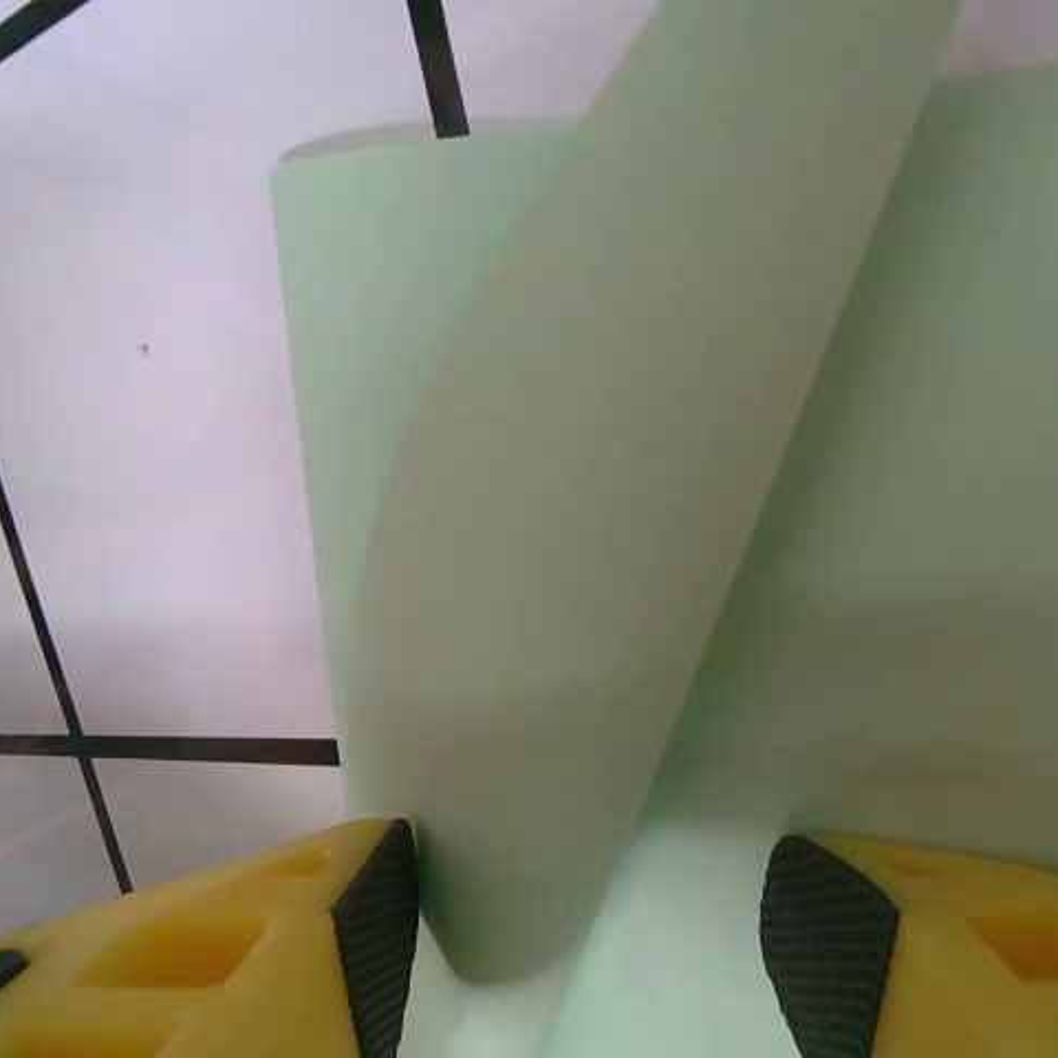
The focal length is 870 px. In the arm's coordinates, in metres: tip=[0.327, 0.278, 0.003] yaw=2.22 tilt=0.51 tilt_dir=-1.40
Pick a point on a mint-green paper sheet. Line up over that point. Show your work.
Mint-green paper sheet: pixel (979, 644)
Going straight down, the gripper lands at: (613, 859)
Gap right in the image ≈ 0.035 m
Gap up in the image ≈ 0.031 m
Image right, in the arm's axes = (cos(yaw), sin(yaw)) = (cos(2.22), sin(2.22)) = (-0.605, 0.797)
Image up, in the arm's axes = (-sin(yaw), cos(yaw)) = (-0.797, -0.605)
Move = gap right × image right + gap up × image up = 0.035 × (-0.605, 0.797) + 0.031 × (-0.797, -0.605) = (-0.046, 0.009) m
New position = tip + move = (0.327, 0.278) + (-0.046, 0.009) = (0.281, 0.287) m
Length of the move = √((-0.046)² + 0.009²) = 0.047 m
Lined up before moving (within 0.02 m)? 0.047 ≥ 0.02, so no
